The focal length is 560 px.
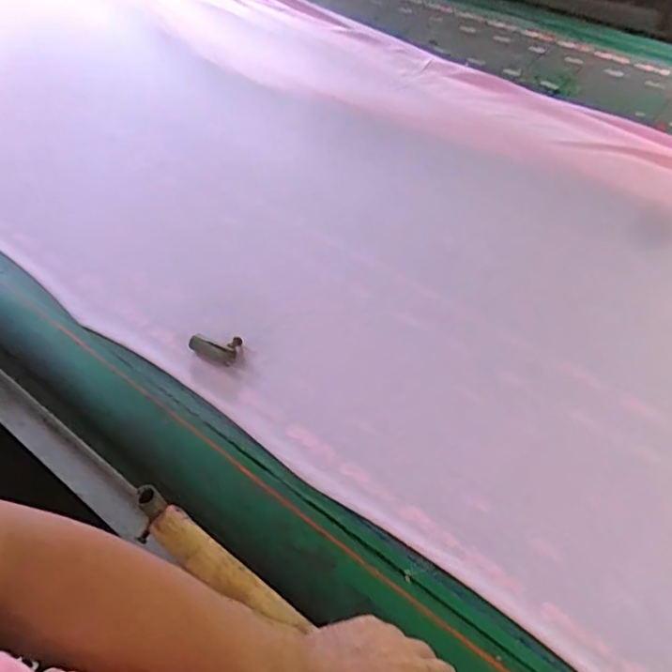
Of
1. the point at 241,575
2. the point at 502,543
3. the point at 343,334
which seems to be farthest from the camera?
the point at 343,334

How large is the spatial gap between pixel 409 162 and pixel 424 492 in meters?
0.52

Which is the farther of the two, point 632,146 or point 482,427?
point 632,146

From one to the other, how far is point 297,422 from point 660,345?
0.44 metres

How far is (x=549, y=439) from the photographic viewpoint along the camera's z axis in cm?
60.3

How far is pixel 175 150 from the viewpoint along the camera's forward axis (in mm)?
1366

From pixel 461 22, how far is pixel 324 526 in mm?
1080

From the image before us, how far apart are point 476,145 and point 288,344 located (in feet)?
1.45

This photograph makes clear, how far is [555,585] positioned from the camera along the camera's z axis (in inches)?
21.02

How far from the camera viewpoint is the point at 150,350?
705 mm

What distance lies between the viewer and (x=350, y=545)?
0.56 metres

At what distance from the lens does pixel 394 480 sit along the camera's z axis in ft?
1.93

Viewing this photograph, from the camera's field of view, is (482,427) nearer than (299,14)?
Yes

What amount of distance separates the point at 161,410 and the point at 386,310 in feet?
0.97

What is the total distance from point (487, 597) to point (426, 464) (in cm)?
13.8

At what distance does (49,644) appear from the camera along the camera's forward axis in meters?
0.35

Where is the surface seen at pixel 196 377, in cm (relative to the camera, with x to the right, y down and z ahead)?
(-16.8, 5.0, 67.7)

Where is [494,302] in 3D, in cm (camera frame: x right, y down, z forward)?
(19.7, -4.1, 69.9)

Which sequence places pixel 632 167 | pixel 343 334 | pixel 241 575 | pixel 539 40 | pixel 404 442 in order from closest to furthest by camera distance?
pixel 241 575, pixel 404 442, pixel 343 334, pixel 632 167, pixel 539 40

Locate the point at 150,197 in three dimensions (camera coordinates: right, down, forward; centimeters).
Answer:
(-47.1, -35.1, 142.5)

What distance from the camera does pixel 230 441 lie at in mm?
626

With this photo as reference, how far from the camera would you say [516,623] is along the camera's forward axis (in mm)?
508

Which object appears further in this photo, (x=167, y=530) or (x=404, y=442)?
(x=404, y=442)
